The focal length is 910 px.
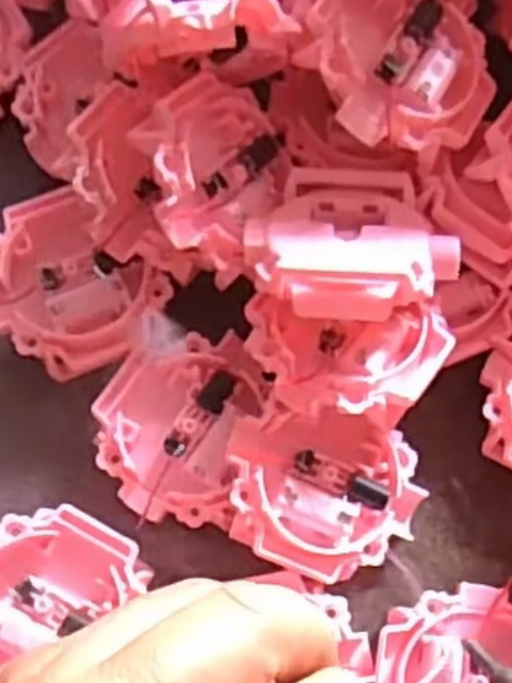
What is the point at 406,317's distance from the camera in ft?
0.807

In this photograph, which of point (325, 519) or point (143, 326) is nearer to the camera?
point (325, 519)

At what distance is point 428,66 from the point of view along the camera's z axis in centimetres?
25.6

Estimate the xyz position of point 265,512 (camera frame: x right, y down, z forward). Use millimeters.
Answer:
(2, 44, 234)

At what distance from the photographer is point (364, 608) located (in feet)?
0.810

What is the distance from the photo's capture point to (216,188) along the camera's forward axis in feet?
0.846

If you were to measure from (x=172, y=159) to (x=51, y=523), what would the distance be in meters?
0.100

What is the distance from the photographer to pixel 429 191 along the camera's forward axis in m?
0.261

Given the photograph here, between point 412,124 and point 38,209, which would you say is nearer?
point 412,124

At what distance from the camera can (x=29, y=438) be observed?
0.877ft

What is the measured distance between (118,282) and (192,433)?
4.9cm

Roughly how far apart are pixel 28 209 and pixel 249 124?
6.8cm

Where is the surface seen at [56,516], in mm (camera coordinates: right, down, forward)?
(-53, 47, 245)

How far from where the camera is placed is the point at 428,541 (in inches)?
9.96

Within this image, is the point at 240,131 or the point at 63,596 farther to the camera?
the point at 240,131

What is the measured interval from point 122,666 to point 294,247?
0.120 m

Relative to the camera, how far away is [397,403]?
0.772 feet

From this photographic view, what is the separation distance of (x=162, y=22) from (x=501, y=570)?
168mm

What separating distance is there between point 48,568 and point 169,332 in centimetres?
7.4

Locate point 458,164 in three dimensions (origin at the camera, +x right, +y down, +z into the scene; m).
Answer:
(0.056, -0.048, 0.260)

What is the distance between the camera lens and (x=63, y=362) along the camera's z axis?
0.263 m
